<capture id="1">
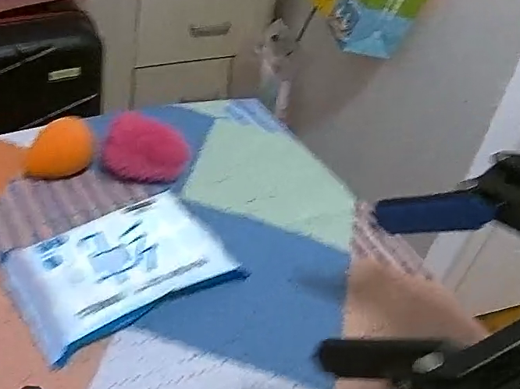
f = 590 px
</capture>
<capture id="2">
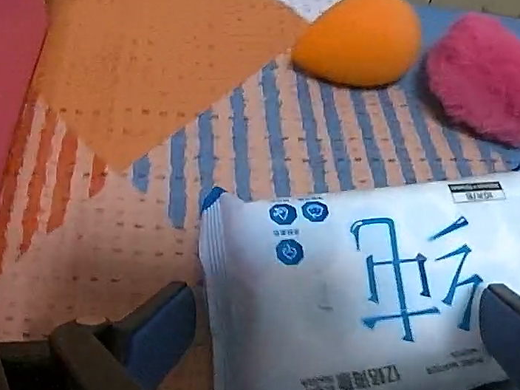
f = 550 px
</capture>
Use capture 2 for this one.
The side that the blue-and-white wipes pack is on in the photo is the right.
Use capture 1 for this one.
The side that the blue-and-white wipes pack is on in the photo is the left.
